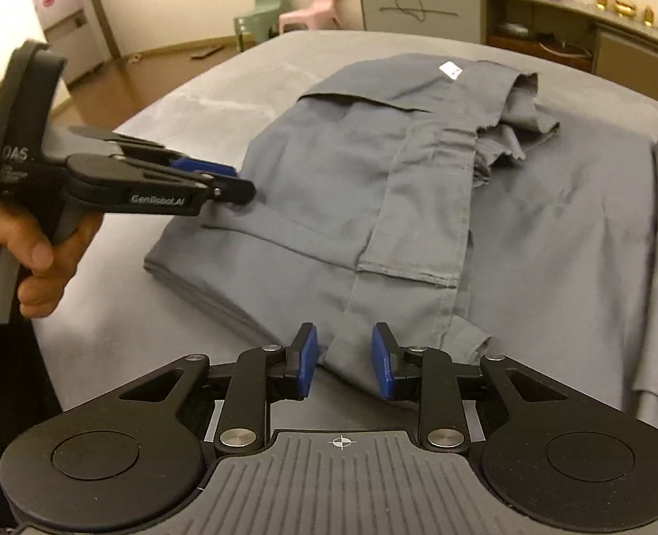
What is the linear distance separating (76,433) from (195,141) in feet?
1.201

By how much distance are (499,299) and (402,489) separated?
0.493 ft

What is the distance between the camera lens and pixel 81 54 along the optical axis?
10.702 feet

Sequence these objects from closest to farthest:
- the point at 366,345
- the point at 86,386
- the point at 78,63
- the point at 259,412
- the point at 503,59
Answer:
1. the point at 259,412
2. the point at 366,345
3. the point at 86,386
4. the point at 503,59
5. the point at 78,63

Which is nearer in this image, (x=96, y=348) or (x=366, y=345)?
(x=366, y=345)

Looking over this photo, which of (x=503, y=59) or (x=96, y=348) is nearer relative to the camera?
(x=96, y=348)

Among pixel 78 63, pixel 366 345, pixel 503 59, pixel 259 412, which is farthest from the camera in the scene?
pixel 78 63

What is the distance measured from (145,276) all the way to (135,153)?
8.9 centimetres

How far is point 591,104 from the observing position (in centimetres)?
27.8

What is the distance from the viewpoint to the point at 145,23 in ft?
9.357

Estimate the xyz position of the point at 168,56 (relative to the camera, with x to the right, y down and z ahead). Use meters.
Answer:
(-1.706, -2.189, 2.900)

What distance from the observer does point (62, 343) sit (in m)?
0.209

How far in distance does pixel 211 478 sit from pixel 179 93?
607 millimetres

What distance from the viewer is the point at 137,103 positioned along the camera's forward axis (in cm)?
210.2

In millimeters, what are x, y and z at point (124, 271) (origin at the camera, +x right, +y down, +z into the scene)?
(-161, 3, 242)

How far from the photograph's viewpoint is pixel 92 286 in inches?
9.46

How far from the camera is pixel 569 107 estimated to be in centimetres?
27.7

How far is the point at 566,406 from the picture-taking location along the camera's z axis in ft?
0.190

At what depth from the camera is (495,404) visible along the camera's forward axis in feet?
0.227

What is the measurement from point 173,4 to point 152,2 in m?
0.424

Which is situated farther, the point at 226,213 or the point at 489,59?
the point at 489,59

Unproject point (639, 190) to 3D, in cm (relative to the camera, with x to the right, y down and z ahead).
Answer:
(24.6, -6.2, 19.2)

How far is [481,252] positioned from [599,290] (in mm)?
78
